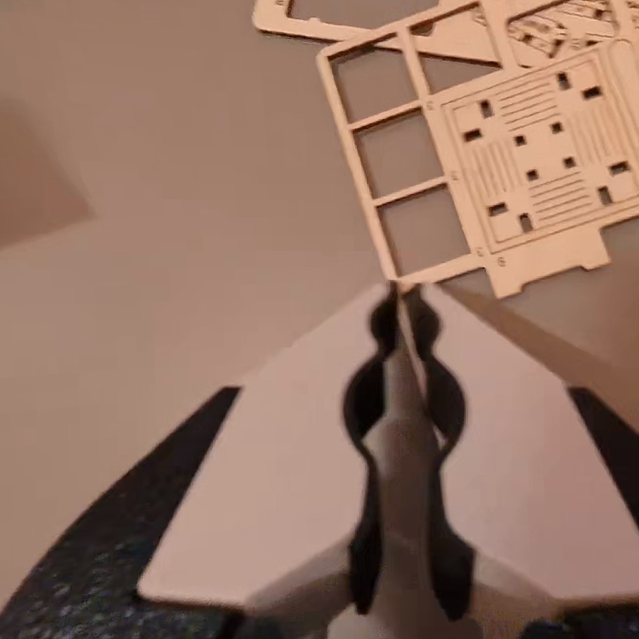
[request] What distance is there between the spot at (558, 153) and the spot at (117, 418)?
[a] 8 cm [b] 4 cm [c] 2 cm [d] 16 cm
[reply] [d] 16 cm
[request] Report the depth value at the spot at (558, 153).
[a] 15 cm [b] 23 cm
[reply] [a] 15 cm
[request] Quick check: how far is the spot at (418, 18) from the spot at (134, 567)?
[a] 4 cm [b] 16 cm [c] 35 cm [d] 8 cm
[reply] [b] 16 cm
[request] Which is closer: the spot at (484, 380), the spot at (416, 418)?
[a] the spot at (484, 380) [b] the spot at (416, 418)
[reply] [a] the spot at (484, 380)
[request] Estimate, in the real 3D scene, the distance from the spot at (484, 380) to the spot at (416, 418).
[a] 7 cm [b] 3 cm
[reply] [a] 7 cm
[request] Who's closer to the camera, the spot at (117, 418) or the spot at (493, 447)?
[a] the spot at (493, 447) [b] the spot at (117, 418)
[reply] [a] the spot at (493, 447)
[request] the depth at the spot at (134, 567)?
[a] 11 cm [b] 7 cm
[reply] [b] 7 cm
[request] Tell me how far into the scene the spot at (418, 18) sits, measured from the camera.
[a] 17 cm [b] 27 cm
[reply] [a] 17 cm
